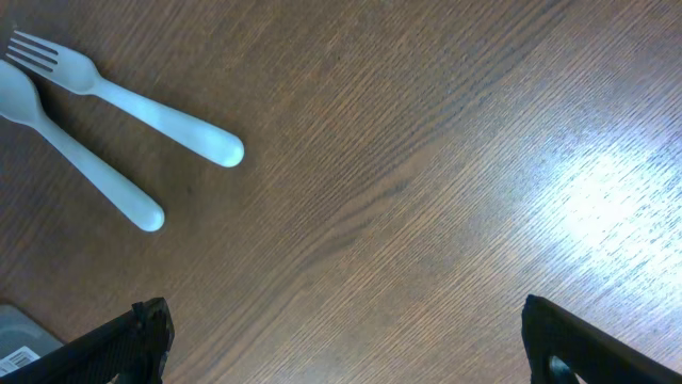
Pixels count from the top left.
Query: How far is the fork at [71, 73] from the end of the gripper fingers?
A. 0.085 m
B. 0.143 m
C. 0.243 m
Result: C. 0.243 m
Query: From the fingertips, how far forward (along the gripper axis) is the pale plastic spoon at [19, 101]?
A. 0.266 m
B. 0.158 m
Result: B. 0.158 m
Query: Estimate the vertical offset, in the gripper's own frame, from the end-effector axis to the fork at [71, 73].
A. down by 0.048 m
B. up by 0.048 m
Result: B. up by 0.048 m
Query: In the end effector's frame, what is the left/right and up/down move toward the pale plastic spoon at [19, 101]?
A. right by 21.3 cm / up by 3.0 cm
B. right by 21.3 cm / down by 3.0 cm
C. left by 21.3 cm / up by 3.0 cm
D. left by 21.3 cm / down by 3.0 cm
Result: C. left by 21.3 cm / up by 3.0 cm
